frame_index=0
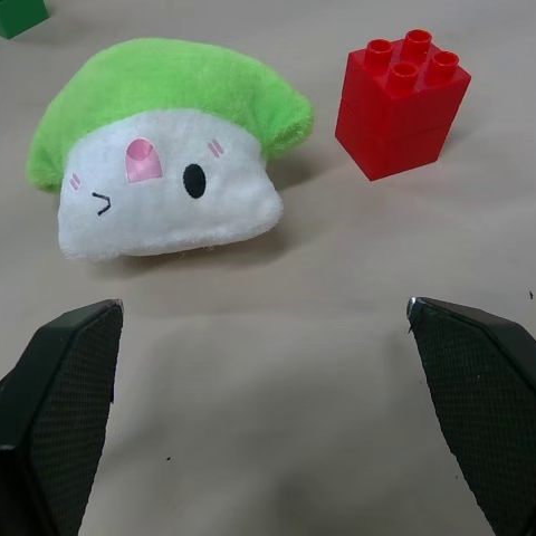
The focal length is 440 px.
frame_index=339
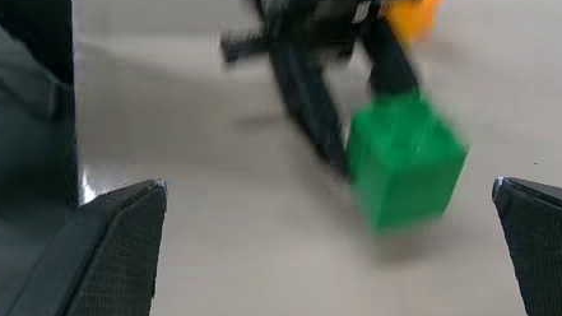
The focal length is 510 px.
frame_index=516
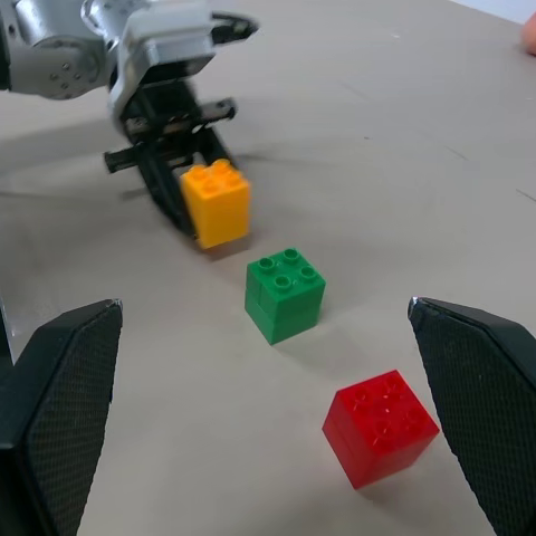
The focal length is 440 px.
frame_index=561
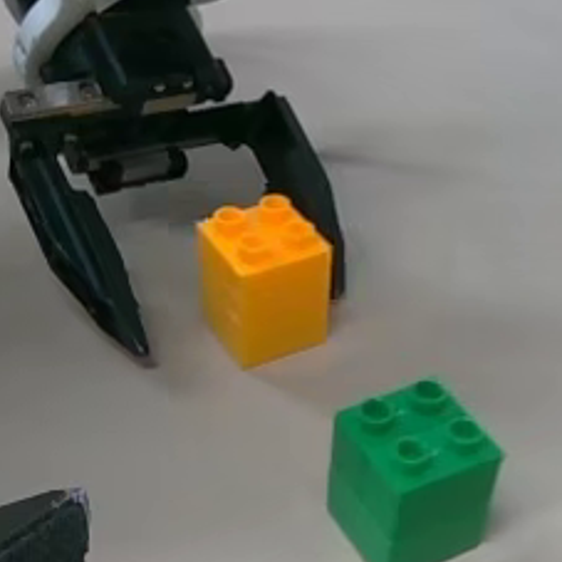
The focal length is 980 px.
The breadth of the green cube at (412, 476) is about 5 centimeters.
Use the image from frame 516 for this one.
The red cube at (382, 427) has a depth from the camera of 17 centimeters.
